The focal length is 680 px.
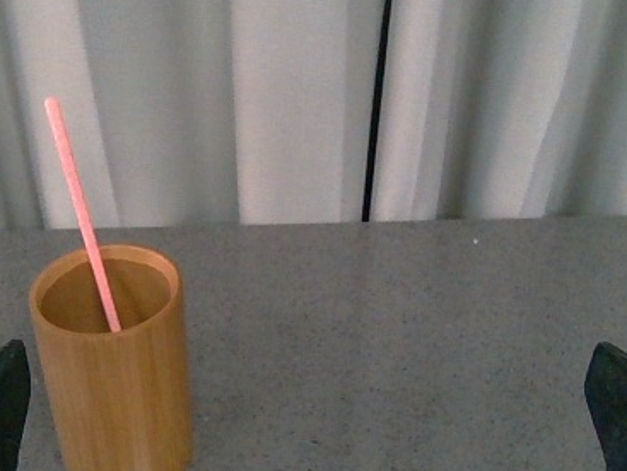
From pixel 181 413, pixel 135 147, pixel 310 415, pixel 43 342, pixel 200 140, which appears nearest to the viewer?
pixel 43 342

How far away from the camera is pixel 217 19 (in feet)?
1.91

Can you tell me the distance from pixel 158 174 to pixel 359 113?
197 mm

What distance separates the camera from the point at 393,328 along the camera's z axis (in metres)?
0.54

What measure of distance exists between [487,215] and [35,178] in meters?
0.46

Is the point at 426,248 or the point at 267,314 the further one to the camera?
the point at 426,248

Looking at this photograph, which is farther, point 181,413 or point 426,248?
point 426,248

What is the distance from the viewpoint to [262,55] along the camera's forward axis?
0.57 m

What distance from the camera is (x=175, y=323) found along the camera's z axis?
1.157 ft

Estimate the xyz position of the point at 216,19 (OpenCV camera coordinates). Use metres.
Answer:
(-0.085, -0.189, 0.582)

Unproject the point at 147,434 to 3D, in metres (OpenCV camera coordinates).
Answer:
(-0.091, 0.109, 0.368)

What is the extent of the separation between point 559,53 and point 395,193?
189 mm

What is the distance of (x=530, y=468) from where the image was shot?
1.440ft

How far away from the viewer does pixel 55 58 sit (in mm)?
544

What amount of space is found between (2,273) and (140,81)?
0.686 ft

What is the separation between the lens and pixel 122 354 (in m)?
0.33

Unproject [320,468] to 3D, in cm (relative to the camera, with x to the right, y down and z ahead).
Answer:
(0.3, 14.4, 42.7)

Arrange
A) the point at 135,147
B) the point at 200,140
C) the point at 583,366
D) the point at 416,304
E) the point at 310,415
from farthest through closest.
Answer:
the point at 200,140, the point at 135,147, the point at 416,304, the point at 583,366, the point at 310,415

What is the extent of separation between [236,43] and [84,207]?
25.0 centimetres

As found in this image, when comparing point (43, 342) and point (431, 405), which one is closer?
point (43, 342)

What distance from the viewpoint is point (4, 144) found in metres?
0.62

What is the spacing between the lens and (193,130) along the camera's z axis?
639 millimetres

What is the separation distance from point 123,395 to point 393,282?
0.30 m
